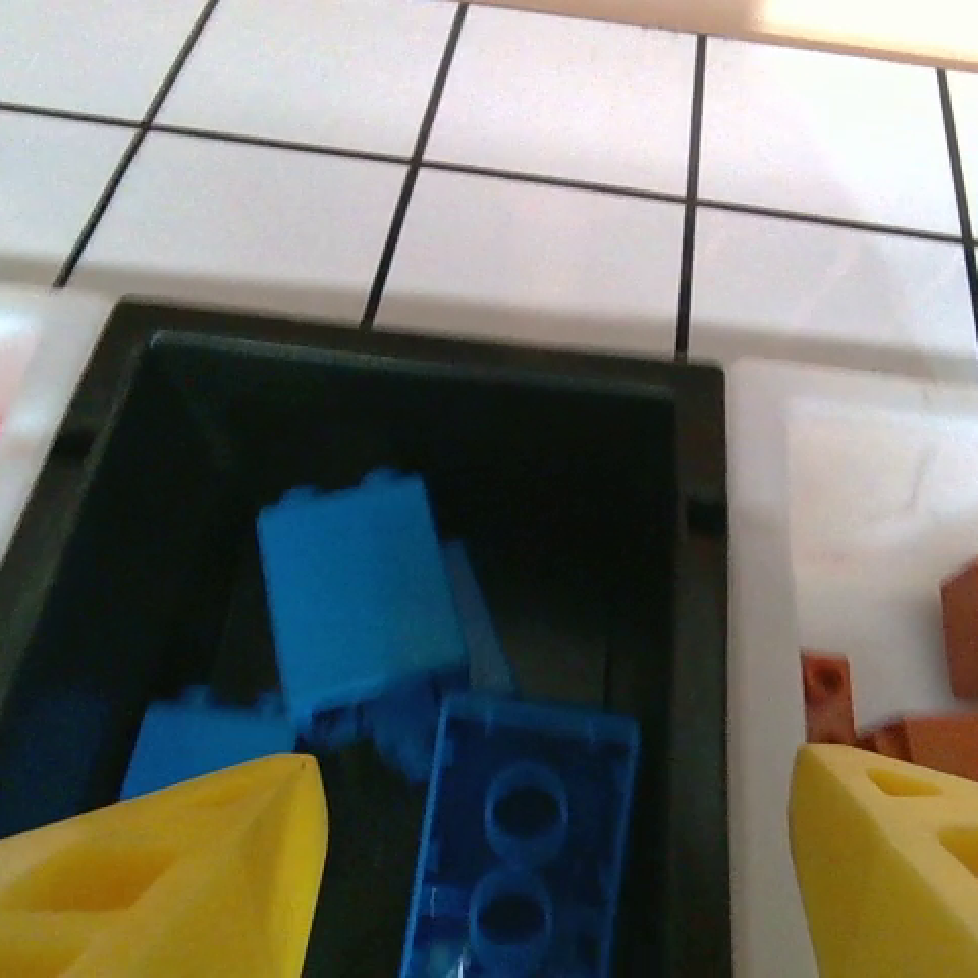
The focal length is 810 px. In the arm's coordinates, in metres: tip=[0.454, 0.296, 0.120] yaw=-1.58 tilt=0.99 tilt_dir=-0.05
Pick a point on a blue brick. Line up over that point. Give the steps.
Blue brick: pixel (520, 836)
Spot straight below the gripper: (540, 838)
Gap right in the picture: about -0.003 m
Gap up in the picture: about 0.001 m
Picture right, in the arm's axes = (cos(yaw), sin(yaw)) = (cos(-1.58), sin(-1.58)) = (-0.009, -1.000)
Picture up, in the arm's axes = (-sin(yaw), cos(yaw)) = (1.000, -0.009)
Move = gap right * picture right + gap up * picture up = -0.003 * (-0.009, -1.000) + 0.001 * (1.000, -0.009) = (0.001, 0.003) m
Target = tip + move = (0.454, 0.296) + (0.001, 0.003) = (0.455, 0.299) m
Length of the move = sqrt(0.001^2 + 0.003^2) = 0.003 m
Already lined up (within 0.02 m)? 0.003 < 0.02, so yes
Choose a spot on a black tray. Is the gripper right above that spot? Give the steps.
Black tray: pixel (703, 612)
Spot straight below the gripper: (540, 838)
Gap right in the picture: about 0.027 m
Gap up in the picture: about 0.033 m
Picture right, in the arm's axes = (cos(yaw), sin(yaw)) = (cos(-1.58), sin(-1.58)) = (-0.009, -1.000)
Picture up, in the arm's axes = (-sin(yaw), cos(yaw)) = (1.000, -0.009)
Move = gap right * picture right + gap up * picture up = 0.027 * (-0.009, -1.000) + 0.033 * (1.000, -0.009) = (0.033, -0.027) m
Target = tip + move = (0.454, 0.296) + (0.033, -0.027) = (0.487, 0.269) m
Length of the move = sqrt(0.033^2 + (-0.027)^2) = 0.043 m
Lined up (within 0.02 m)? 0.043 >= 0.02, so no
